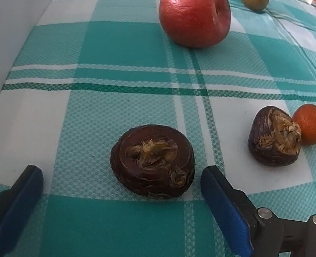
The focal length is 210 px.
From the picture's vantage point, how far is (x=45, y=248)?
0.285 feet

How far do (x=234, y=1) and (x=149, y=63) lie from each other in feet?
0.724

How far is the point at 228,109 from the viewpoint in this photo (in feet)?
0.504

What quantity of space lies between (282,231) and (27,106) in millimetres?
166

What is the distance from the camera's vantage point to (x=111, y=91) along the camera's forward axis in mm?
148

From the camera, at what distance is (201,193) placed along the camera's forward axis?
11.6 cm

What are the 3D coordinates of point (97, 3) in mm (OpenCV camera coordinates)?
(-71, -155, 225)

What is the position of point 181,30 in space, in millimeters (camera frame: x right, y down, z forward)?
(21, -79, 162)

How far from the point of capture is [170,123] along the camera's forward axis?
0.140 m

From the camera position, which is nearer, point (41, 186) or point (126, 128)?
point (41, 186)

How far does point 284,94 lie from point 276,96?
1.2 centimetres

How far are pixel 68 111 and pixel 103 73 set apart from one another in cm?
4.3

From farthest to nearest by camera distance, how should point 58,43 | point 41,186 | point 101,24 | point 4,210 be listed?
point 101,24 → point 58,43 → point 41,186 → point 4,210

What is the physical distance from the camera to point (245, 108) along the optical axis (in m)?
0.157

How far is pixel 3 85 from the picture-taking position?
0.138 metres

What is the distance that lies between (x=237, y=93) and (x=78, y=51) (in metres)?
0.140

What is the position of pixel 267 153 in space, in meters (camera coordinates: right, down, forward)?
(0.069, 0.016, 0.120)

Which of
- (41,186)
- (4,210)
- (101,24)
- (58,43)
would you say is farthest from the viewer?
(101,24)

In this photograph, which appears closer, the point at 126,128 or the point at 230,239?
the point at 230,239

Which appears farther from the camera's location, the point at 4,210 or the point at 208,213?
the point at 208,213

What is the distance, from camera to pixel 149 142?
10.4 centimetres

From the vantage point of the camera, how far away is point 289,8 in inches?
12.74

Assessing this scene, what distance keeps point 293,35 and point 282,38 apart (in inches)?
1.62
